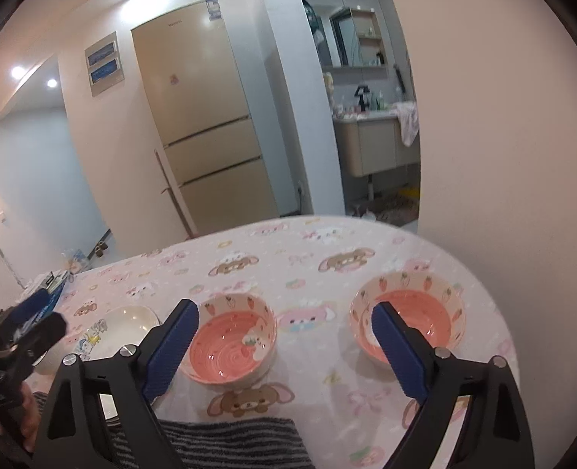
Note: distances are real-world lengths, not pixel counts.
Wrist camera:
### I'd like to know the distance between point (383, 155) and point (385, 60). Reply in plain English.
Best guess: 102cm.

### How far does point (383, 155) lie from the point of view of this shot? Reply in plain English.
The camera is 154cm from point (383, 155).

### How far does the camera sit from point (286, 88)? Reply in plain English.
It's 121cm away.

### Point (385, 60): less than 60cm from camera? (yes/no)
No.

